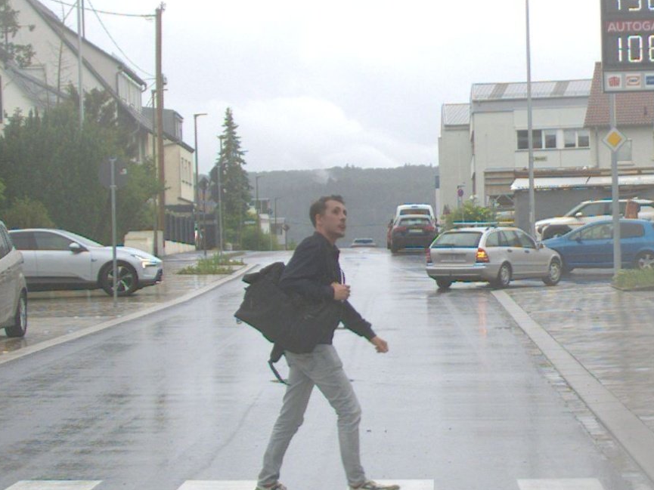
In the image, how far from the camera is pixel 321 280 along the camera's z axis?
14146 millimetres

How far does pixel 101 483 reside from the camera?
15637 mm

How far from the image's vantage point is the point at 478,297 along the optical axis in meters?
58.4

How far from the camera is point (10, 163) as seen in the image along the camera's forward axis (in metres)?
71.2

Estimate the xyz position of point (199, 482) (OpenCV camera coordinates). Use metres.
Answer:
(-0.75, 1.40, 15.40)

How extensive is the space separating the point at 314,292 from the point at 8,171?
5223cm

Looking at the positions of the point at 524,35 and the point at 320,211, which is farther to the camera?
the point at 320,211

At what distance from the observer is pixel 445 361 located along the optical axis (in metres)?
58.4

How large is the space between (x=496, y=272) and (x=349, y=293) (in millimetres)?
44075

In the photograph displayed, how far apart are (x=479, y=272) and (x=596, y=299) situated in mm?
49751

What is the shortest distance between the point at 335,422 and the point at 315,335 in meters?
0.51

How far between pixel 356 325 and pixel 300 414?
63 centimetres

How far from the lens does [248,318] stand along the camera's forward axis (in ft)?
46.1

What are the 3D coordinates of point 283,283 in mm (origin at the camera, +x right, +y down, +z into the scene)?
(-237, 207, 14004)

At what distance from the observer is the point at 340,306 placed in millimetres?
14176

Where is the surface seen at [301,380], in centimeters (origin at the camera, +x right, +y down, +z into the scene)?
(-14, 74, 1429)

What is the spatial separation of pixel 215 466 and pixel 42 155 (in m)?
55.2

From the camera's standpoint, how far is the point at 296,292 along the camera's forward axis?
14.0 m

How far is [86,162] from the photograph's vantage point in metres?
71.4
